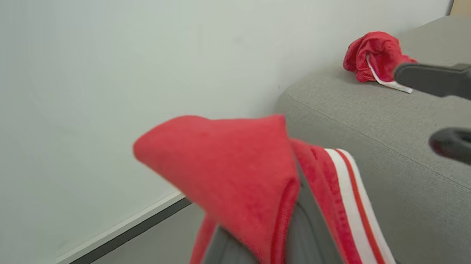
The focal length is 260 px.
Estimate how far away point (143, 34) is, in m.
0.517
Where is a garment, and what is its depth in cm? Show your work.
Location: (375, 54)
Edges: (356, 76), (397, 40)
Apparent span = √((397 − 356)² + (76 − 40)²) = 55 px
Real span ≈ 11.2 cm
Distance from the camera = focal length × real span / apparent span = 260 × 11.2 / 55 = 52.9 cm
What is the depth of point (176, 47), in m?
0.570
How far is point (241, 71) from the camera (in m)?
0.714
